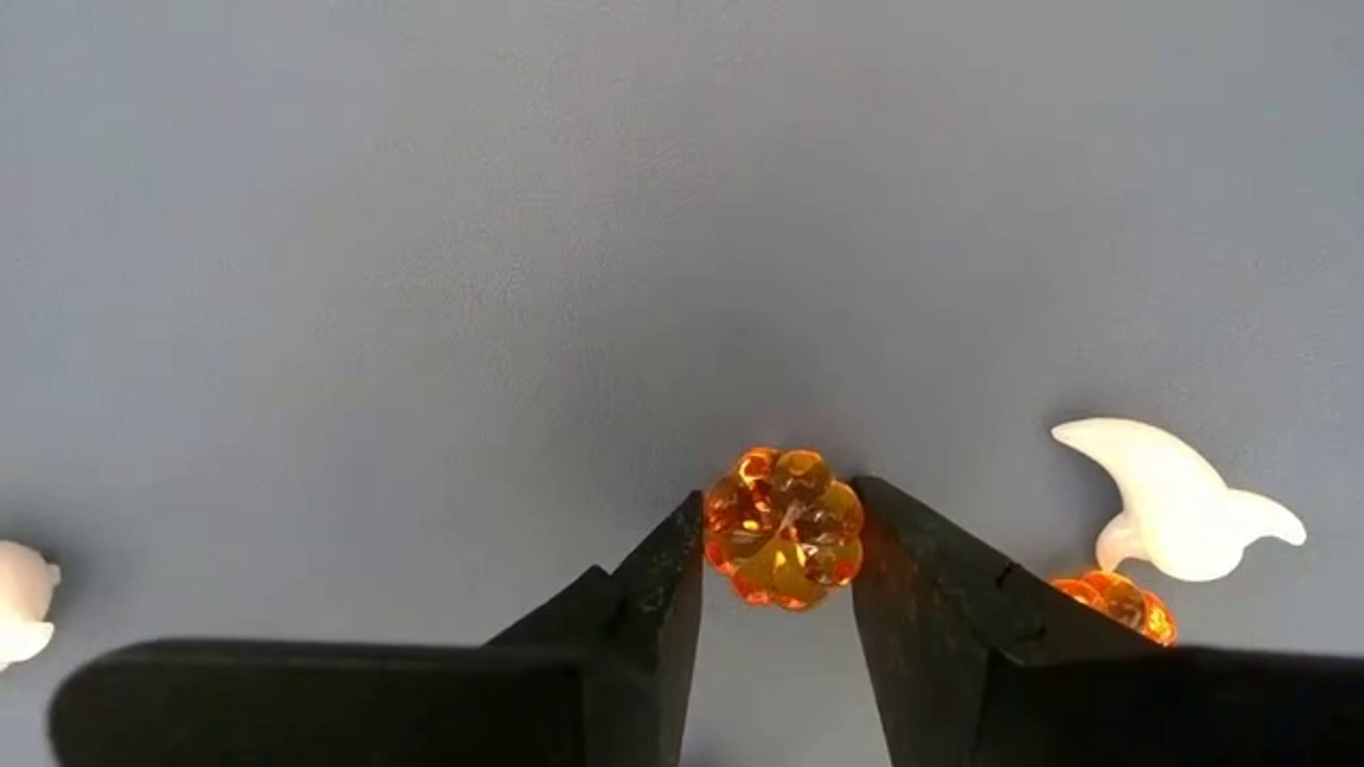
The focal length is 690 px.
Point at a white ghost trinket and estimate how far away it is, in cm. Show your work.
Position in the image: (1171, 501)
Edges: (1166, 574), (1184, 441)
Size in pixels = √((1184 − 1166)² + (574 − 441)²) = 134 px
Real size ≈ 2.1 cm
Distance = focal length × real size / size in pixels = 690 × 2.1 / 134 = 10.8 cm
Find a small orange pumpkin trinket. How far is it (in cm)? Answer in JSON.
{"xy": [783, 525], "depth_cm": 9.7}
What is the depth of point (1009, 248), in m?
0.104
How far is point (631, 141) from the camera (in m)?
0.097
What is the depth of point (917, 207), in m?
0.102
